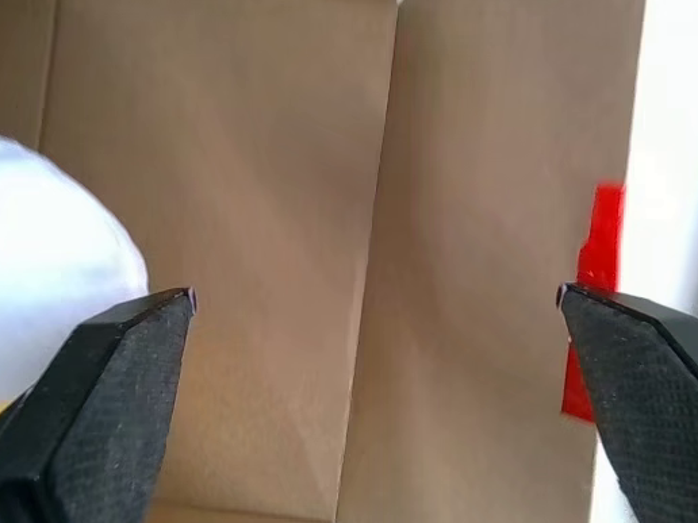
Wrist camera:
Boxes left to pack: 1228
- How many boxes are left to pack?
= There are 1228 boxes left to pack.
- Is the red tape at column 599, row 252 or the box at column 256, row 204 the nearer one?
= red tape
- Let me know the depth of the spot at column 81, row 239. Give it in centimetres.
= 9.9
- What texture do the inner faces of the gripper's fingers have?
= A fine grid-like texture
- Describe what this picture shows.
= Two dark gripper fingers are held over brown cardboard, with a rounded white object on the left and a strip of red on the right.
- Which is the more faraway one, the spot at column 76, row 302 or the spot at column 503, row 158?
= spot at column 503, row 158
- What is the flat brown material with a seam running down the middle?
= It is cardboard, apparently part of a box.
